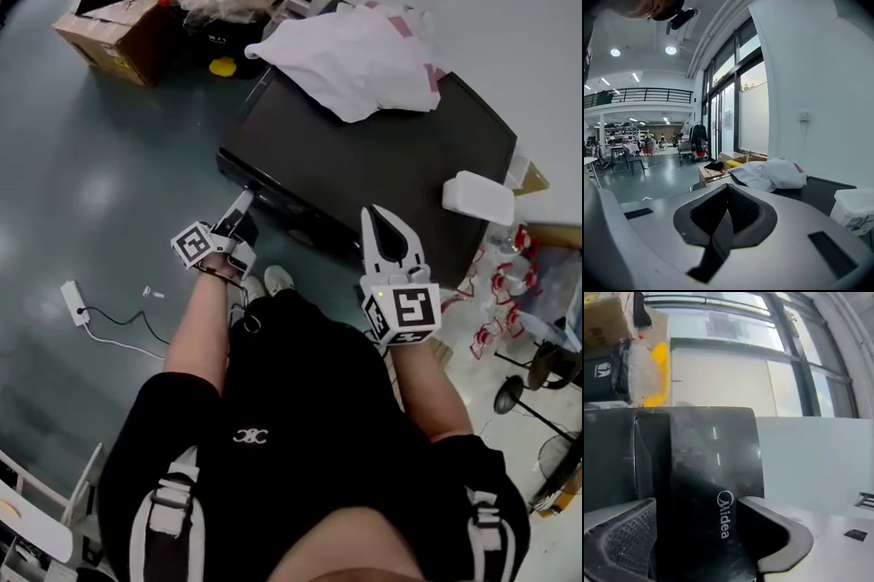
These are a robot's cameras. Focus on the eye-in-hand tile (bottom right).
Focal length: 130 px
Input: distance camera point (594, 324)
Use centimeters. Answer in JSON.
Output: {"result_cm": 36.0}
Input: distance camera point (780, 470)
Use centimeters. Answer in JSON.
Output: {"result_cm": 126.8}
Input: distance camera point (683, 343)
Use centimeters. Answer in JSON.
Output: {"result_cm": 127.8}
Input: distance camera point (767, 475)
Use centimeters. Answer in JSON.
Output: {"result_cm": 121.1}
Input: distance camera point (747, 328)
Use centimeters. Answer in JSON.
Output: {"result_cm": 167.1}
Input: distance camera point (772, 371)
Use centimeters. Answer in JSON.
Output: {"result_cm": 177.9}
